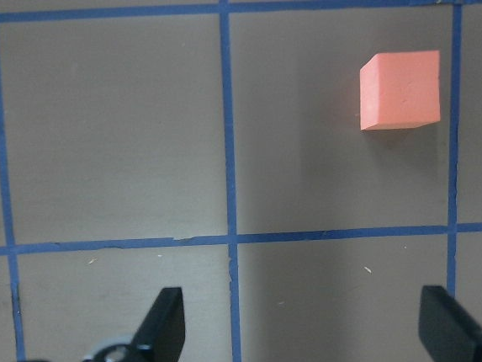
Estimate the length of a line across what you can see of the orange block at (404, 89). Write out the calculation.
True size ≈ 7.6 cm
Endpoints: (360, 91), (438, 89)
Size in pixels = sqrt((438 - 360)^2 + (91 - 89)^2) = 78 px
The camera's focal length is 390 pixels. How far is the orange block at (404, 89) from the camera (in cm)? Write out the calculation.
Depth = focal length * true size / size in pixels = 390 * 7.6 / 78 = 38.0 cm
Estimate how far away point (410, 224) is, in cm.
43.1
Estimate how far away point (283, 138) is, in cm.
42.0
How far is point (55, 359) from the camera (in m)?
0.438
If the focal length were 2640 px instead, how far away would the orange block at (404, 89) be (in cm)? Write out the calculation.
Depth = focal length * true size / size in pixels = 2640 * 7.6 / 78 = 257.2 cm
